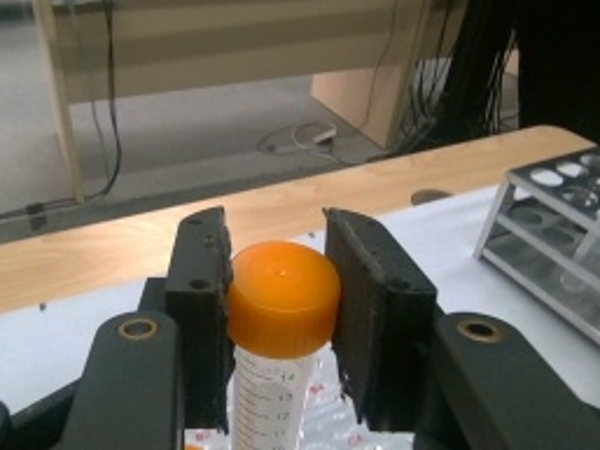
| viewer distance to the orange-capped tube at pixel x=274, y=350 | 9.3cm |
| front-most of point x=545, y=155, point x=271, y=96 | point x=545, y=155 |
| point x=545, y=155 to the orange-capped tube at pixel x=274, y=350 dist | 57.1cm |
| farther target (point x=463, y=234, point x=526, y=374) | point x=463, y=234 |
